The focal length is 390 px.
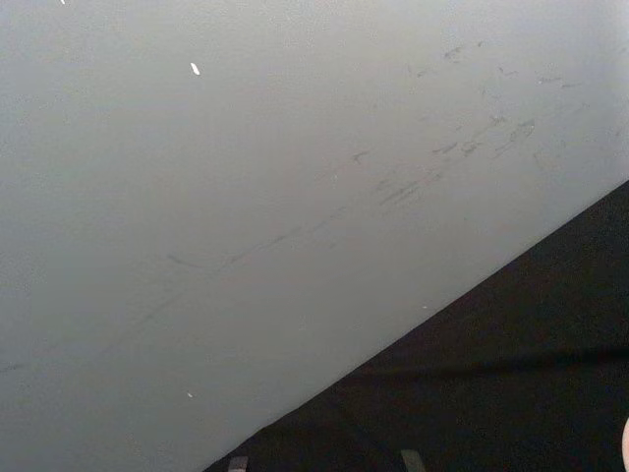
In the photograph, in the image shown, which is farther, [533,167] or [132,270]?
[533,167]

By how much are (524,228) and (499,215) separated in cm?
5.1

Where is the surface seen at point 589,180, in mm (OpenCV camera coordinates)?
(396, -72, 557)

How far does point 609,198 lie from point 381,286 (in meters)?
0.385

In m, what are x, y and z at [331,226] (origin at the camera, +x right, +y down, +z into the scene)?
(0.017, -0.004, 0.428)

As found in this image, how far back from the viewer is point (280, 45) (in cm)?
37.3

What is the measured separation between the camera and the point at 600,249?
0.468 m

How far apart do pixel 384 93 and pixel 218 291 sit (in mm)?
276

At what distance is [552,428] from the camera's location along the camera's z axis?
0.293m

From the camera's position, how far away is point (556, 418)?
0.299 metres

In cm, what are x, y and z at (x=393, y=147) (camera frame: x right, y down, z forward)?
(8.7, -9.4, 43.6)

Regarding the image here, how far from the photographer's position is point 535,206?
528 mm

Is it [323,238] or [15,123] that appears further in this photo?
[323,238]

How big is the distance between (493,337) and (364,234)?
176mm

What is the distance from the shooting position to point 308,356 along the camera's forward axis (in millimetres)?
448

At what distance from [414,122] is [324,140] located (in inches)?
4.38

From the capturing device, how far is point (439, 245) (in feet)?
1.585

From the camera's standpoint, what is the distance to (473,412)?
1.103ft

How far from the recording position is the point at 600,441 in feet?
0.882

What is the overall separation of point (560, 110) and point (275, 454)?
0.547m
